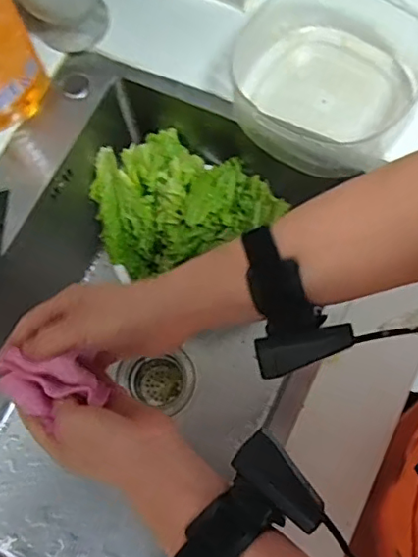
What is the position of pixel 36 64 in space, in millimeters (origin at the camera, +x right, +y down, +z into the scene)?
(-199, -247, 689)

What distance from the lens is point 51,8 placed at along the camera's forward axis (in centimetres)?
68.2

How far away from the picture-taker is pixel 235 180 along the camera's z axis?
2.345ft

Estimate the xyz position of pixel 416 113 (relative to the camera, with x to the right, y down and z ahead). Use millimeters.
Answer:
(233, -183, 640)

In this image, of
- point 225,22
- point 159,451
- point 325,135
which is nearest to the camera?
point 159,451

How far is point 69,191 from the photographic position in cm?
79.7

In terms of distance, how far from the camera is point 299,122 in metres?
0.68

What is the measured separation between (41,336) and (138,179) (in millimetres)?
369

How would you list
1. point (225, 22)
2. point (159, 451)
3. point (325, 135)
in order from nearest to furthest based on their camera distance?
point (159, 451) → point (325, 135) → point (225, 22)

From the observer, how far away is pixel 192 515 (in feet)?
1.14

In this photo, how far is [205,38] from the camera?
74.5cm

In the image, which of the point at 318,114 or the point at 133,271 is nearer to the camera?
the point at 318,114

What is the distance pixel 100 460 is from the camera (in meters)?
0.38

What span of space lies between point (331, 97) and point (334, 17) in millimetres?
114

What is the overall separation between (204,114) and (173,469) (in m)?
0.48

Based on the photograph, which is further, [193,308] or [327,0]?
[327,0]

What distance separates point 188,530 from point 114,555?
426 millimetres

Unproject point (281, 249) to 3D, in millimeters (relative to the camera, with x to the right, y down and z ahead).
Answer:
(48, -18, 376)

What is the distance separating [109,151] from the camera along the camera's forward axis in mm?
750

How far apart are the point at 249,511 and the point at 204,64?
0.56m

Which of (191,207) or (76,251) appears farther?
(76,251)

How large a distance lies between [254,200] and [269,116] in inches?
3.91

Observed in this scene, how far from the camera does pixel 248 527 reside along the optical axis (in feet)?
1.14
